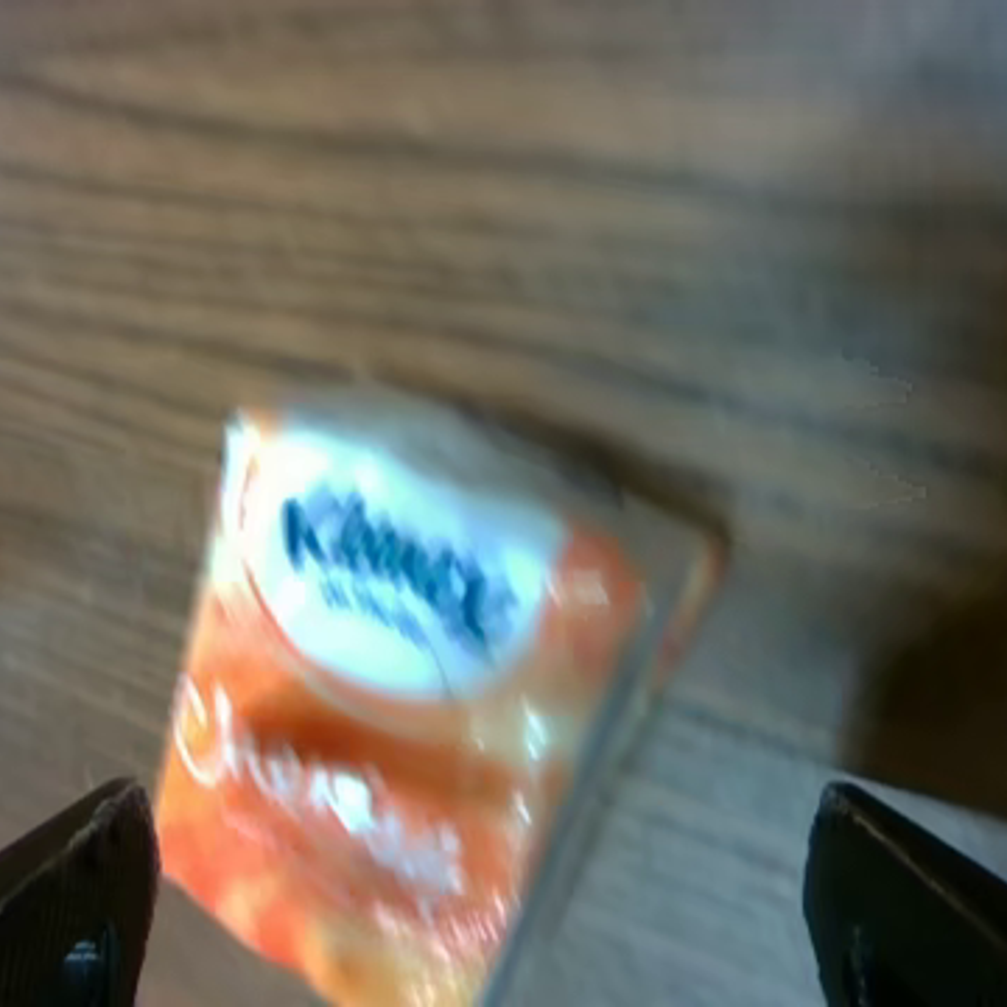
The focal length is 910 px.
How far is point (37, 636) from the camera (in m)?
0.165
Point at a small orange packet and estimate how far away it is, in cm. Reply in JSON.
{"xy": [457, 597], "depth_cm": 9.1}
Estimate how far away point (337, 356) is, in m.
0.124
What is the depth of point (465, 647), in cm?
9.2
